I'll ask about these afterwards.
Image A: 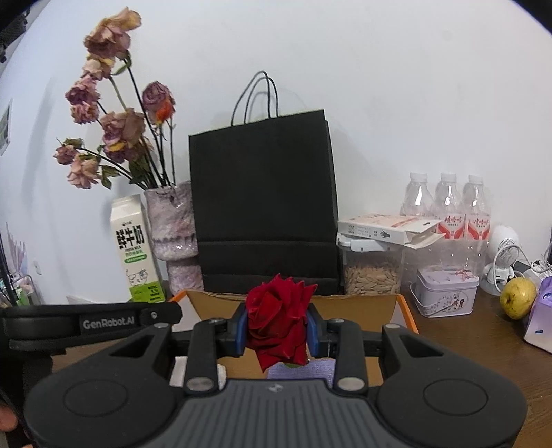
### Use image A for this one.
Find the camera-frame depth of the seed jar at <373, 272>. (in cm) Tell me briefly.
40.0 centimeters from the camera.

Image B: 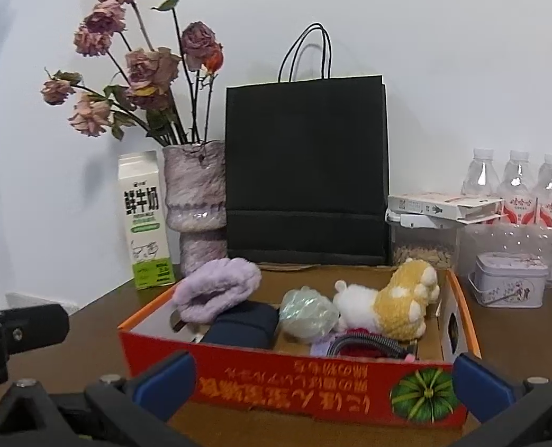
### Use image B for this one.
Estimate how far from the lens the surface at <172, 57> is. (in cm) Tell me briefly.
53.7 centimeters, roughly.

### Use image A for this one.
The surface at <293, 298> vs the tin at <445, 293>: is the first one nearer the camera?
yes

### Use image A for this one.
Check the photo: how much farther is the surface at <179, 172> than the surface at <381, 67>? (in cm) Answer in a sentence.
That's about 18.4 centimeters.

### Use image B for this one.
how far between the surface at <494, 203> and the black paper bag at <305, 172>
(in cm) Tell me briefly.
Just about 27.9 centimeters.

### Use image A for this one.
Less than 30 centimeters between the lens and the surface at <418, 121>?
no

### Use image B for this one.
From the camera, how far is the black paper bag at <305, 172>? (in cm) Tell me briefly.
Roughly 58.2 centimeters from the viewpoint.

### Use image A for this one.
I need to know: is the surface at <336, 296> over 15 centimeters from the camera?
yes

